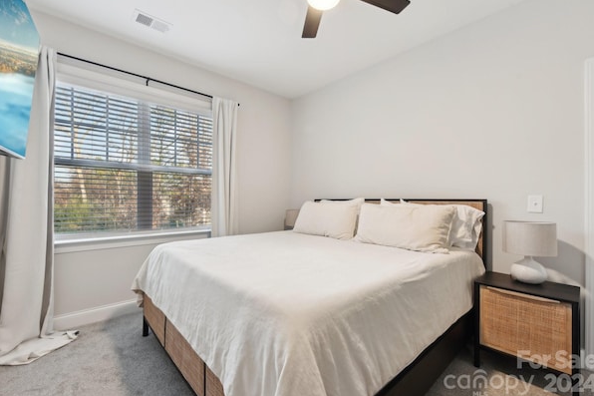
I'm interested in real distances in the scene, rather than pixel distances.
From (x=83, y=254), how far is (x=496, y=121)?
377 centimetres

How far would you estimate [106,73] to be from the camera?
2.53m

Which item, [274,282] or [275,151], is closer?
[274,282]

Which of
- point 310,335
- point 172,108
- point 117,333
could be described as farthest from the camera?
point 172,108

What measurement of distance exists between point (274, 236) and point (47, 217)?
1884 mm

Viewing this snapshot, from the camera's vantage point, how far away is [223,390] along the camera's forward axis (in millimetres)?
1096

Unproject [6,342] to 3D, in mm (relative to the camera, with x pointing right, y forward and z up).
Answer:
(-2107, 1981, -1048)

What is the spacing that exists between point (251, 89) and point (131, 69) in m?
1.44

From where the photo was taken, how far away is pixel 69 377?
1.73 meters

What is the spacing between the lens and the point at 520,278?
5.83ft

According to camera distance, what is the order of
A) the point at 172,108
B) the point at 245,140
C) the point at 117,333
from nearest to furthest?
the point at 117,333
the point at 172,108
the point at 245,140

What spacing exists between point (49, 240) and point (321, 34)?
295cm

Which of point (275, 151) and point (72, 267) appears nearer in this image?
point (72, 267)

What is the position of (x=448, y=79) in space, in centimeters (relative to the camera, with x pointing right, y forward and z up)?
(141, 245, 110)

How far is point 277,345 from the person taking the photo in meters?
0.90

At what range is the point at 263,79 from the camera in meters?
3.45

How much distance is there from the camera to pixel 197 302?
1.39 meters

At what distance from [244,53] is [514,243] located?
2.91 meters

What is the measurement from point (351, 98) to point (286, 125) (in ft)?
3.85

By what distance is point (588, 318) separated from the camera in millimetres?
1760

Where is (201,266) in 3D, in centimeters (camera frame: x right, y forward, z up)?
(-54, 154, -39)

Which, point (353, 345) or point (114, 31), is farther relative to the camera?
point (114, 31)

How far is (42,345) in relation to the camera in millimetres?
2064
